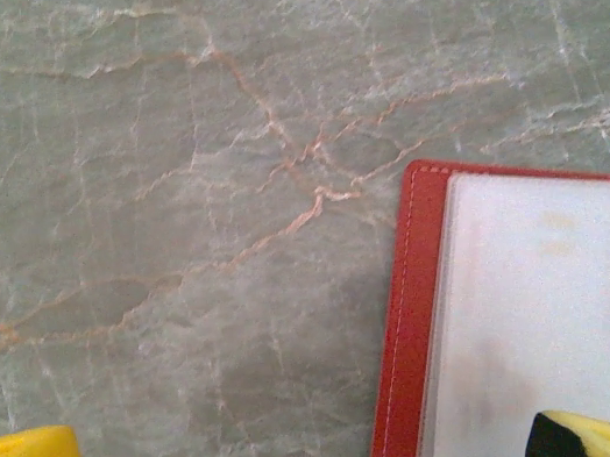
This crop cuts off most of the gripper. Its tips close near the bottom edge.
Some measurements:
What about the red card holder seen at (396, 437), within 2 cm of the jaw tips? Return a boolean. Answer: False
